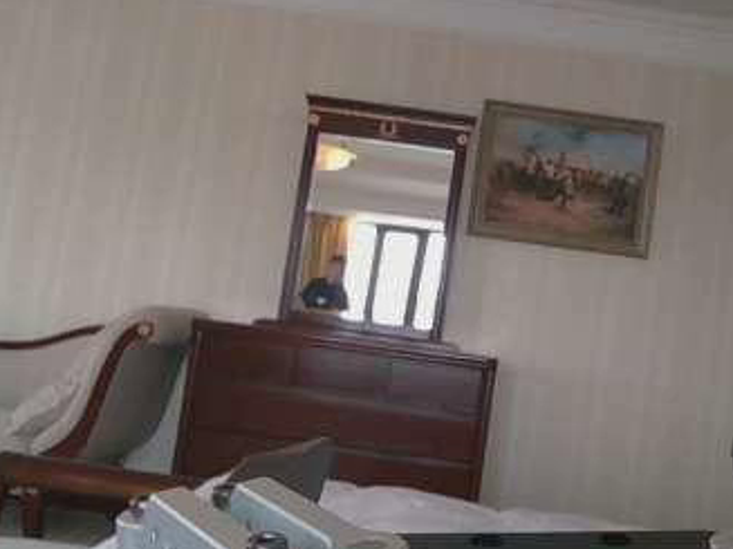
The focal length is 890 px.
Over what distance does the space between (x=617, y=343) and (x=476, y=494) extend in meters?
0.97

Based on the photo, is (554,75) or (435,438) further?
(554,75)

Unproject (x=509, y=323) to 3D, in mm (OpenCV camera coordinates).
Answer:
(633, 215, 3839)

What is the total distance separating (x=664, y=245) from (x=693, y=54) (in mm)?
885

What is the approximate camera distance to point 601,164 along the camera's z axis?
384.0 cm

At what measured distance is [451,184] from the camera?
386.7 centimetres

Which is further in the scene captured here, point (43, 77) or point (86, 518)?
point (43, 77)

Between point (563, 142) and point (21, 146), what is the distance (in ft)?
7.84

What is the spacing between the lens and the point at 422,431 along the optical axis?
3.38 metres

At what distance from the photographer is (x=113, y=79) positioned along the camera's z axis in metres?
4.07

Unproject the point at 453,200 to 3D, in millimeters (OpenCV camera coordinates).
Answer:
(389, -326, 3861)

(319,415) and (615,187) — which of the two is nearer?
(319,415)

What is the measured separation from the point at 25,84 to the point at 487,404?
8.147ft

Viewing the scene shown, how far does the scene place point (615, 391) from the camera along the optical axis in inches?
148.61

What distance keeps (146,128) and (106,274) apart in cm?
66.2

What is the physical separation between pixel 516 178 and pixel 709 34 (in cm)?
111.0

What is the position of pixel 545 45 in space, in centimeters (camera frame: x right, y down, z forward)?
(81.1, -103.4, 390.3)

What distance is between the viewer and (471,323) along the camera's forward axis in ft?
12.65

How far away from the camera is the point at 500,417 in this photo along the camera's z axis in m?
3.81

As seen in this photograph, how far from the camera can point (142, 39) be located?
4.07 metres

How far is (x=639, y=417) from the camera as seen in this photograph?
3.76 meters
